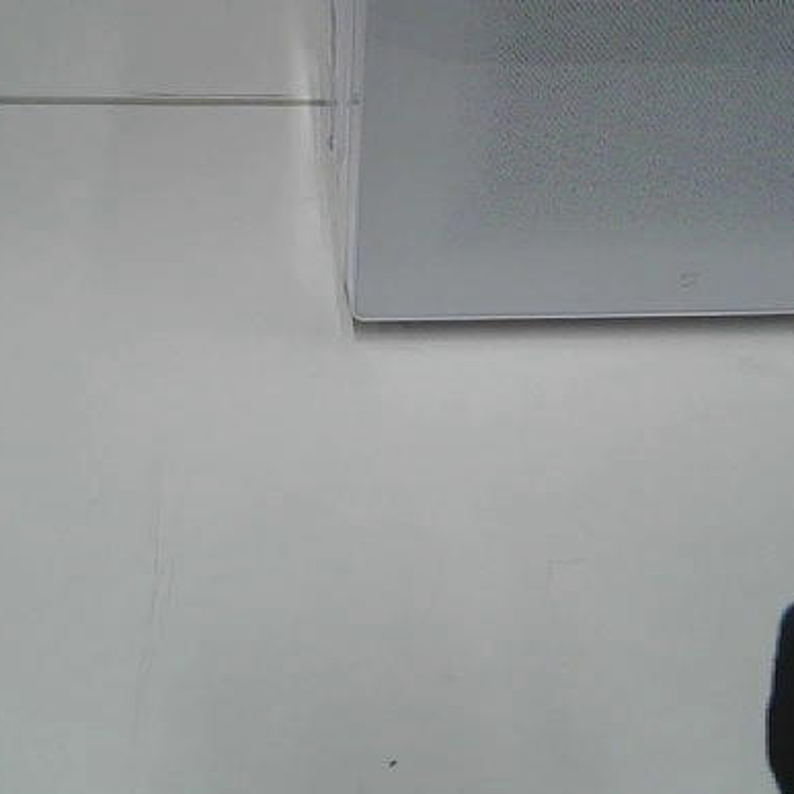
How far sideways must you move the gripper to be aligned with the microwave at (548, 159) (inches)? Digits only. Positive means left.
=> -3.3
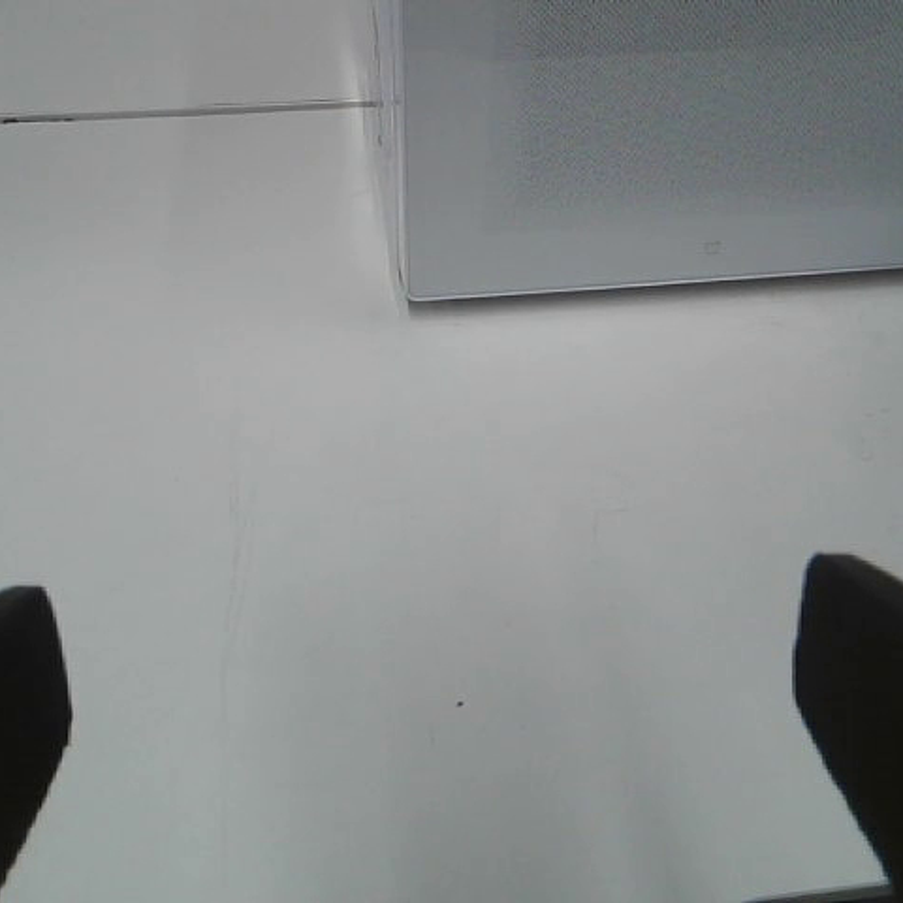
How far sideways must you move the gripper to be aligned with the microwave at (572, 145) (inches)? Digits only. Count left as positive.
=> -2.8
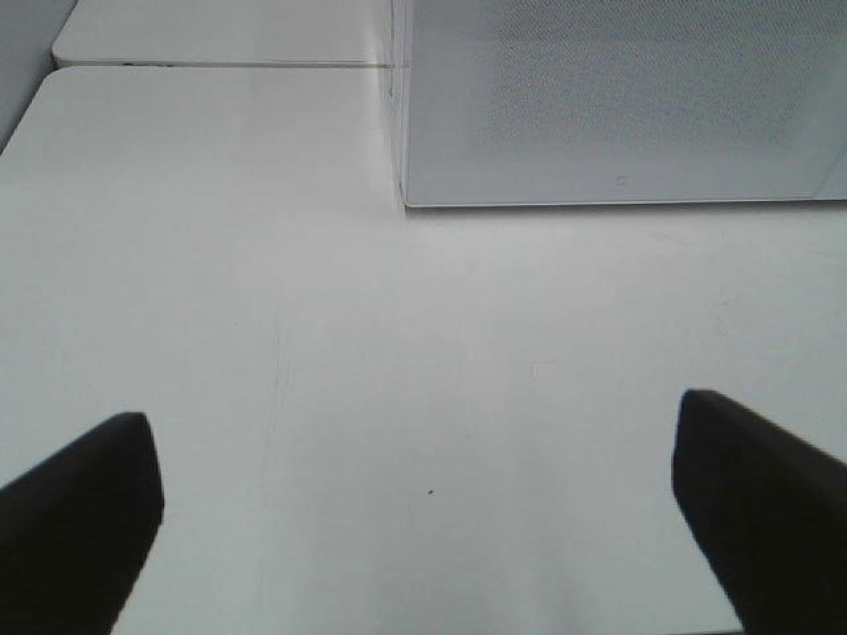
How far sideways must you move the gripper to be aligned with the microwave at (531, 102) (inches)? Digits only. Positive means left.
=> -3.3
